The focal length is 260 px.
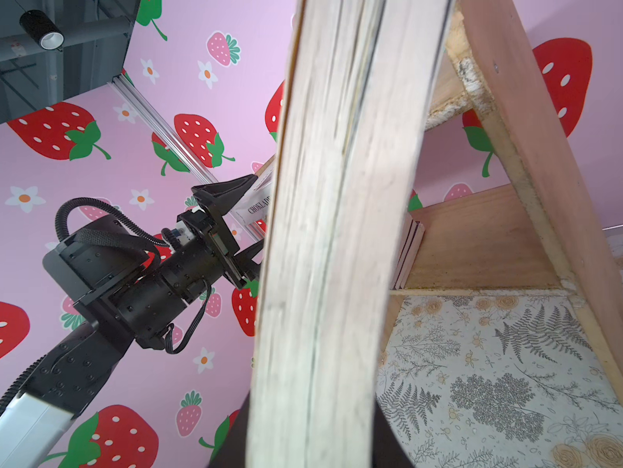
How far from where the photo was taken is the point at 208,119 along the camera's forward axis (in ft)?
2.539

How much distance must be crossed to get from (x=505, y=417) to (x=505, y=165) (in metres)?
0.384

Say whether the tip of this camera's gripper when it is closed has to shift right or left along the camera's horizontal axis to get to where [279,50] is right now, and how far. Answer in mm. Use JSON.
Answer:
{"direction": "left", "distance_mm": 70}

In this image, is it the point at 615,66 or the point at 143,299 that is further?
the point at 615,66

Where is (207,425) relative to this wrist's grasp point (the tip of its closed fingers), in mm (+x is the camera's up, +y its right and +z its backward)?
(-453, -290, -649)

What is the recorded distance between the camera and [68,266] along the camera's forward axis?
260mm

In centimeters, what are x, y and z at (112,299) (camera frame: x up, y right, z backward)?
(-6.4, -20.8, -27.5)

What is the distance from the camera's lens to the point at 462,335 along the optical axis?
52.9cm

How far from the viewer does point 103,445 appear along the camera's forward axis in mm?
598

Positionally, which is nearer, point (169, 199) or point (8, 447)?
point (8, 447)

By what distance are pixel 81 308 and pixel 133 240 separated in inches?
2.97

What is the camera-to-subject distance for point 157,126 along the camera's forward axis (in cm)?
84.4

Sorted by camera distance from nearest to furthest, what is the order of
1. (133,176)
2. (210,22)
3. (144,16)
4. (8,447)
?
(8,447) → (210,22) → (144,16) → (133,176)

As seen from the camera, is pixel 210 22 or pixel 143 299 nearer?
pixel 143 299

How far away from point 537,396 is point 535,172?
351mm

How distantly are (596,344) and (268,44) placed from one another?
70.6 centimetres

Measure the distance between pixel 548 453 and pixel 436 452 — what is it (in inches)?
5.80

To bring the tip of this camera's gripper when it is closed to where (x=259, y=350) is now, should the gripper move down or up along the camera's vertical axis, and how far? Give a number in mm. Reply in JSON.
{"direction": "up", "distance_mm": 25}

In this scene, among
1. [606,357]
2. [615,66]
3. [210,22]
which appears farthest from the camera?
[210,22]

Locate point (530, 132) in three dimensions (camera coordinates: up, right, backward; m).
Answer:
(0.085, 0.197, -0.235)

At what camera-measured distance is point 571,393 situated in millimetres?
370

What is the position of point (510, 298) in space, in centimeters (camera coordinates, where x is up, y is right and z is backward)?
(-11.8, 39.2, -51.9)

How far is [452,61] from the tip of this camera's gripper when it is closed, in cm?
21.8

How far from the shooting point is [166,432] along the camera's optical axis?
0.679 m

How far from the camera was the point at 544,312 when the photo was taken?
46.1 cm

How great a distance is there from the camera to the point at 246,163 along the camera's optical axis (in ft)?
2.701

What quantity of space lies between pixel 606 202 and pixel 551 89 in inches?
9.18
